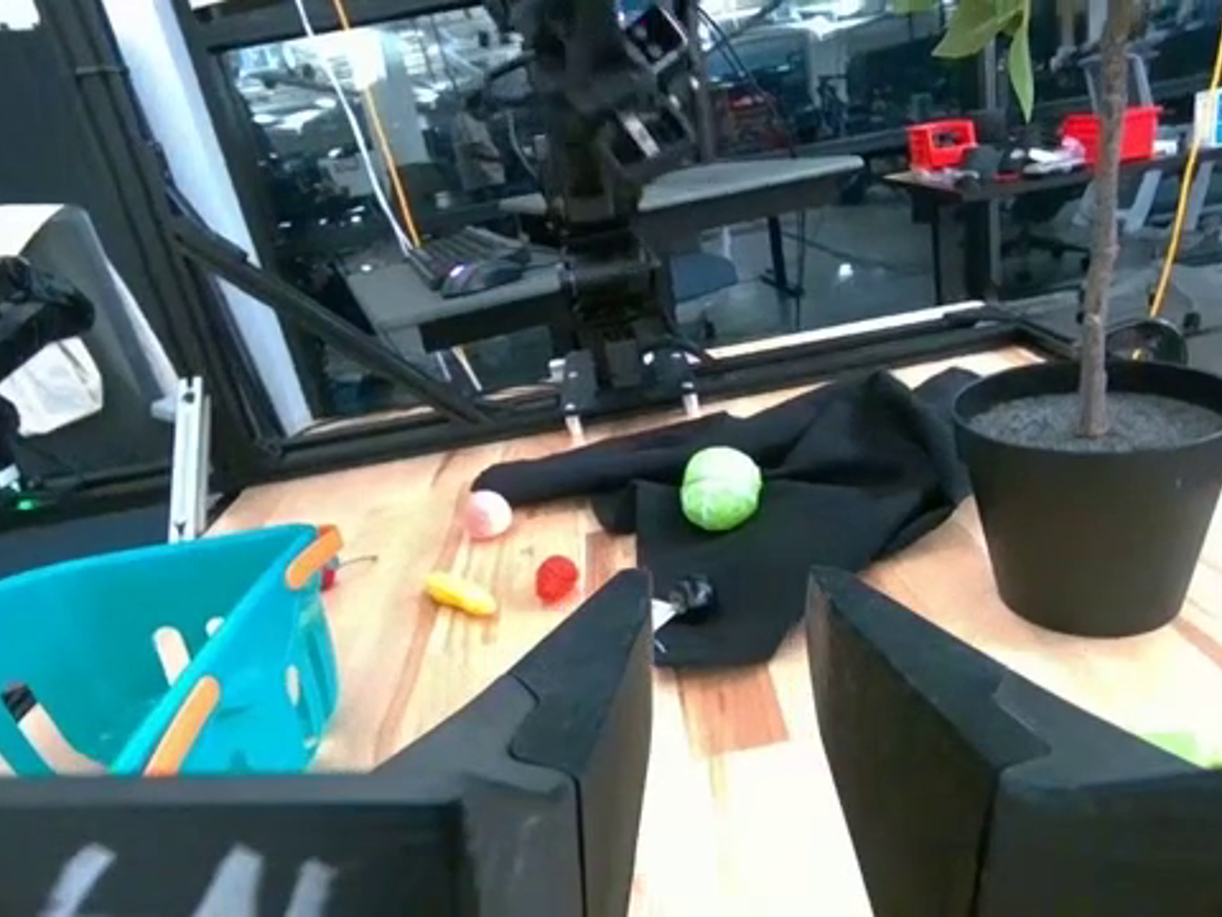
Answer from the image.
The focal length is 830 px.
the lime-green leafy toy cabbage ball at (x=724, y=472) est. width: 2 in.
